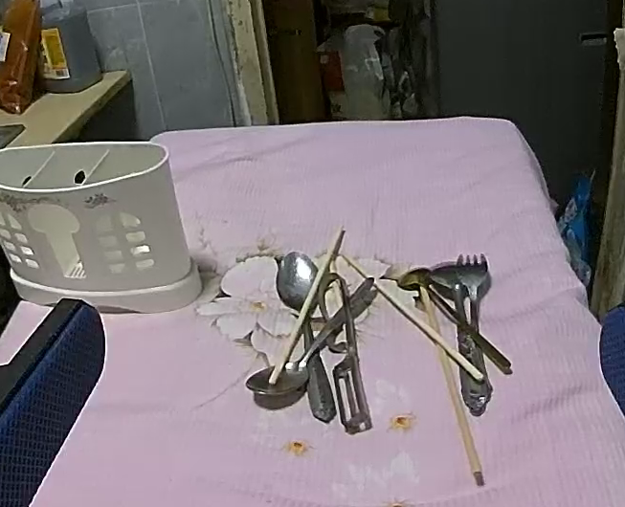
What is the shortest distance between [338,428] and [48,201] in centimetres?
26.6

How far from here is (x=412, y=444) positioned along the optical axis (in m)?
0.343

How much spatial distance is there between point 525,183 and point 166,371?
38.6 cm

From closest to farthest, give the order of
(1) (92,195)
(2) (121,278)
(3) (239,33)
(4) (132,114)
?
(1) (92,195)
(2) (121,278)
(3) (239,33)
(4) (132,114)

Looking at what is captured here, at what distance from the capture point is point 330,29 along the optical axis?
1.944m

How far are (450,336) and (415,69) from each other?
1.451m

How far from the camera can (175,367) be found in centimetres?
42.4

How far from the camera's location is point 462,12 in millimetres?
1211

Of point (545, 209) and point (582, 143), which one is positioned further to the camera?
point (582, 143)

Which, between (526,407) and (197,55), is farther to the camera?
(197,55)

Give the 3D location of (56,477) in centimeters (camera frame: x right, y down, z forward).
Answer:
(-16.7, 15.5, 34.5)

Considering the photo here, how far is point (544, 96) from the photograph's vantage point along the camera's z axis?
4.338ft

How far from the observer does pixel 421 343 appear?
412 millimetres

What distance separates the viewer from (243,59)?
988mm

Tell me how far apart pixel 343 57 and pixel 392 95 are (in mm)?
226

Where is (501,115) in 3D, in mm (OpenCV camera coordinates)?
(462, -329, 1360)

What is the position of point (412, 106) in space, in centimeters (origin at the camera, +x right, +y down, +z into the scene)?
(34.4, -49.9, 195.0)

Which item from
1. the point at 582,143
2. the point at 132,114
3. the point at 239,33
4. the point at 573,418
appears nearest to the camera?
the point at 573,418

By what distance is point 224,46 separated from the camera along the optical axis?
3.189 ft

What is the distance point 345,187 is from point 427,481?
0.347 metres

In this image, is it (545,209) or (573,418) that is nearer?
(573,418)

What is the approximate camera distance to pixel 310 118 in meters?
1.938

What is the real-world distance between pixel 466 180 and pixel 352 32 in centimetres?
145.8
